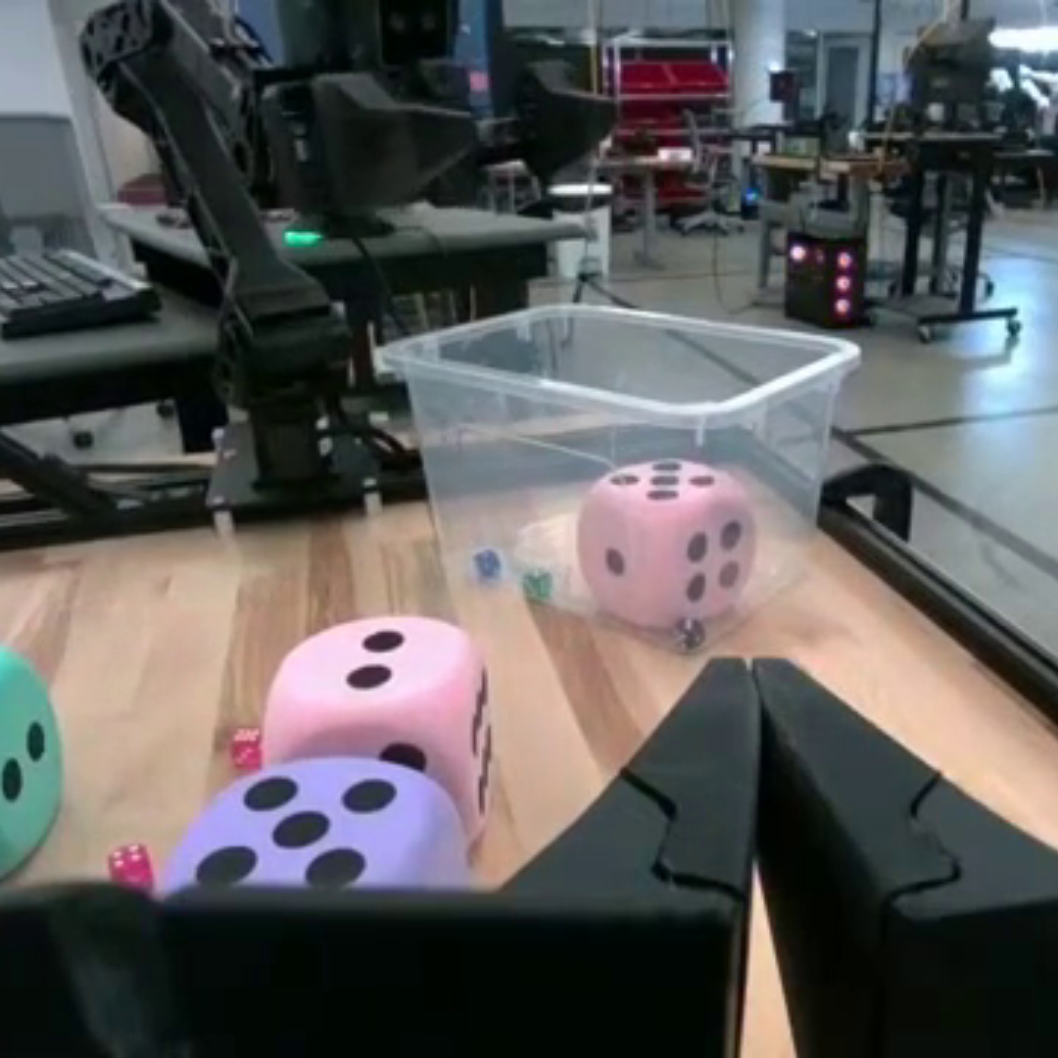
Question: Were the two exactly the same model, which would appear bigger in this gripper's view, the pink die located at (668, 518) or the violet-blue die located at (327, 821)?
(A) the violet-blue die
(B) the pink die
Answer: (A) the violet-blue die

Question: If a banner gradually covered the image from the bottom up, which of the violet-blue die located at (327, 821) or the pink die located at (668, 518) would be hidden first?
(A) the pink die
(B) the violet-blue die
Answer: (B) the violet-blue die

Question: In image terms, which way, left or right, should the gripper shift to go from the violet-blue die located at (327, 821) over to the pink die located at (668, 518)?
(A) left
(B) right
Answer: (B) right

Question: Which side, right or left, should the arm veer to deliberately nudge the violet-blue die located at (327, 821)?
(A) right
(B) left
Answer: (B) left

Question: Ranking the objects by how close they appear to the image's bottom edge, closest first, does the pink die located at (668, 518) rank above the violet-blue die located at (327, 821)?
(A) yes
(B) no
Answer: (B) no

